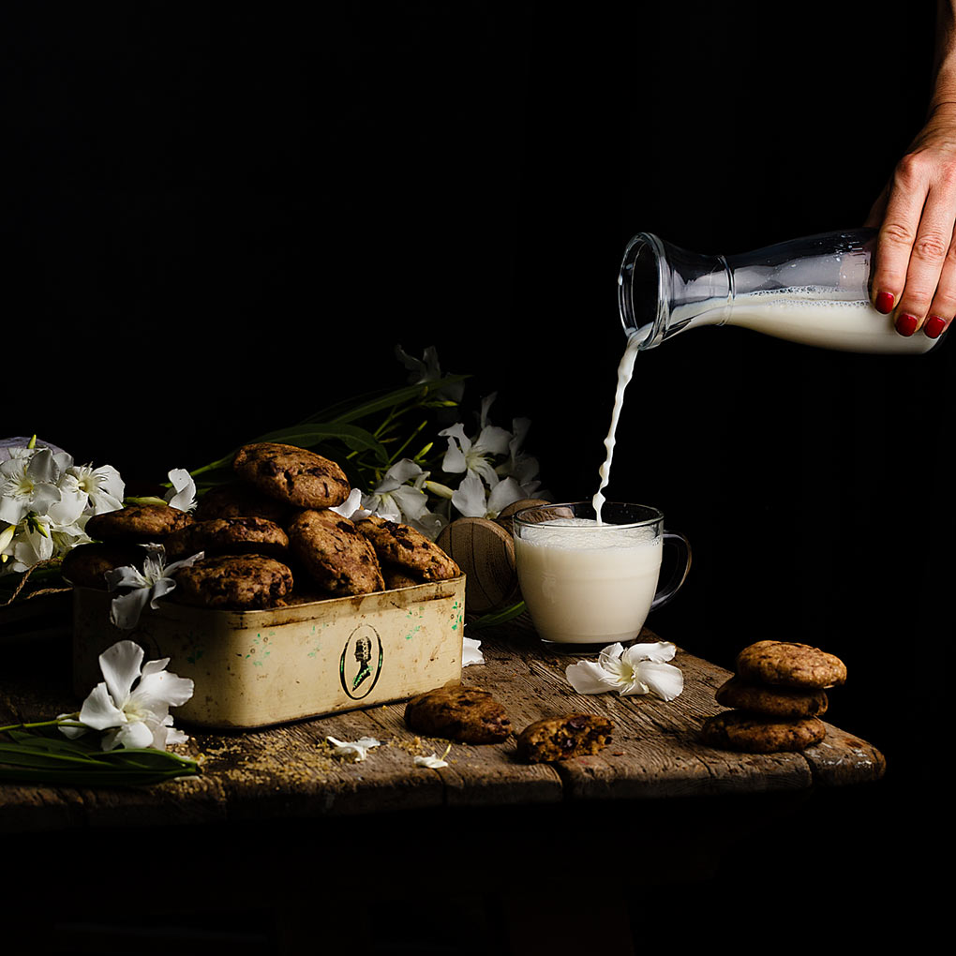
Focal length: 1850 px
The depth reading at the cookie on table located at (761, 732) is 0.97m.
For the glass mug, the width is 0.11m.
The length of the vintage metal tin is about 0.21m.
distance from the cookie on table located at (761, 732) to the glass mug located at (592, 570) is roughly 0.22m
